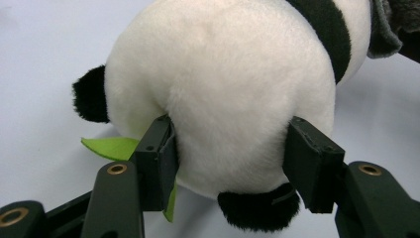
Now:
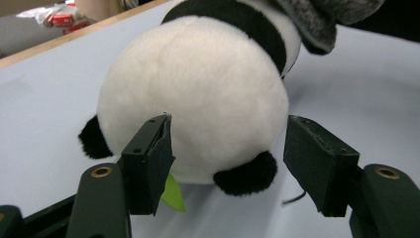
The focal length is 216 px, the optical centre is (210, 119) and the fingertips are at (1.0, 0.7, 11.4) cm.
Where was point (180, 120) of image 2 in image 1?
[209, 120]
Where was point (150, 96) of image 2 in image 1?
[182, 75]
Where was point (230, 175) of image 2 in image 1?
[240, 200]
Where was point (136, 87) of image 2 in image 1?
[168, 55]
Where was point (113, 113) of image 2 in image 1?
[131, 80]
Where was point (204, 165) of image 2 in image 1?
[214, 179]
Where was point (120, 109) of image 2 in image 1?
[141, 78]
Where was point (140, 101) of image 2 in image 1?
[167, 77]
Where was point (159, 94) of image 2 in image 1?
[196, 77]
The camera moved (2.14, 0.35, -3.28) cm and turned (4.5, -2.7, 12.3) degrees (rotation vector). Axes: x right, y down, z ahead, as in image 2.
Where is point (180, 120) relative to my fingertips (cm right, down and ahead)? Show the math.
Same point in image 1: (209, 120)
Lens distortion: small
With the camera's turn undone = (209, 120) rotated by (-4.5, 2.7, -12.3) degrees = (221, 136)
Parallax in x = 221 − 180 = 41 px
Pixels from centre = 221 − 210 = 11 px
Depth = (focal length × move right − pixels from centre × move ahead) / parallax = (216 × 2.14 − 11 × (-3.28)) / 41 = (462.24 − (-36.08)) / 41 = 498.32 / 41 = 12.2 cm
Right of the camera = (x − centre x) × depth / focal length = (180 − 210) × 12.2 / 216 = -1.7 cm
Down from the camera = (y − centre y) × depth / focal length = (120 − 119) × 12.2 / 216 = 0.1 cm
Offset = (right, down, depth) − fingertips = (-1.7, 0.1, 12.2) − (1.0, 0.7, 11.4) = (-2.7, -0.6, 0.8) cm
If I closed now, would that point be between the fingertips? maybe
